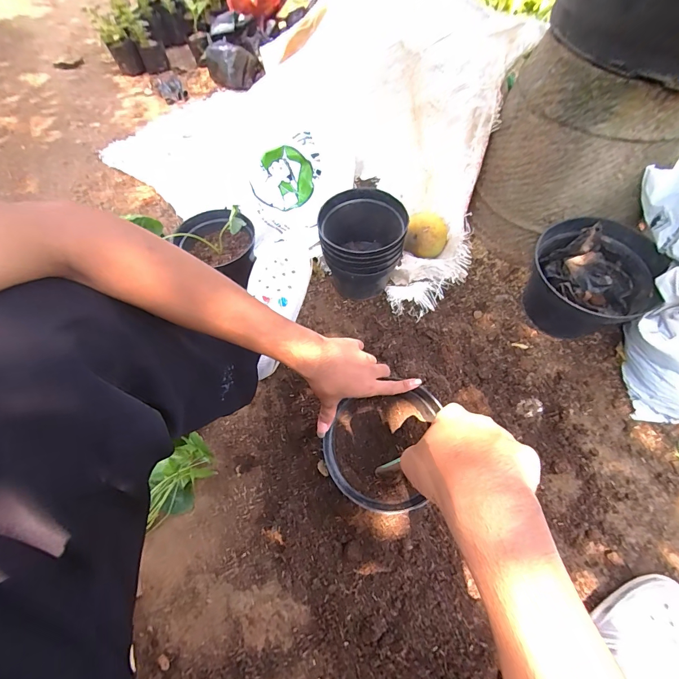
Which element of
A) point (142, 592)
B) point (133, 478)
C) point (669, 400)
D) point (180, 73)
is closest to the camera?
point (133, 478)

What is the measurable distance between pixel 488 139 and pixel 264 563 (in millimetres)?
941

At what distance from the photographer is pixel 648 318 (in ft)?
2.084

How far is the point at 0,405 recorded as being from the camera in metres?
0.211

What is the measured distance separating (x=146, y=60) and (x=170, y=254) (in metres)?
1.559

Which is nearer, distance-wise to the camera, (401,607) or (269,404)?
(401,607)

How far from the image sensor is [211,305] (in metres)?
0.318

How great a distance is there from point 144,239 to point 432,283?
0.661 metres

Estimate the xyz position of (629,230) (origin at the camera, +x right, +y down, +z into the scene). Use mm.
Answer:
(579, -217, 711)

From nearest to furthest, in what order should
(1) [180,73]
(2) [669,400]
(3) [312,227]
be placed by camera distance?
(2) [669,400]
(3) [312,227]
(1) [180,73]

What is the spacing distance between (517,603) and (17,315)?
319 mm

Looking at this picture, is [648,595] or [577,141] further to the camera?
[577,141]

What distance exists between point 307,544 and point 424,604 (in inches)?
7.56

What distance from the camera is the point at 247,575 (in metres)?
0.559

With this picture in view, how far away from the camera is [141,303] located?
0.288 meters

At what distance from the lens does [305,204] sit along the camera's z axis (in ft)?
3.108

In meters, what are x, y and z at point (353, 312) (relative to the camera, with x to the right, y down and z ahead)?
(0.032, -0.062, 0.819)

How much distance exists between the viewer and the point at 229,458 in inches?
25.70

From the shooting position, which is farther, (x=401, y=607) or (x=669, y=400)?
(x=669, y=400)

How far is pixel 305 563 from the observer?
550mm

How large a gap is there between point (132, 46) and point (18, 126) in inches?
19.32

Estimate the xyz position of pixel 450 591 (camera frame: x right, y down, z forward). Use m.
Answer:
(0.167, 0.379, 0.534)

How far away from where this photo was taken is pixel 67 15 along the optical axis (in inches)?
61.58
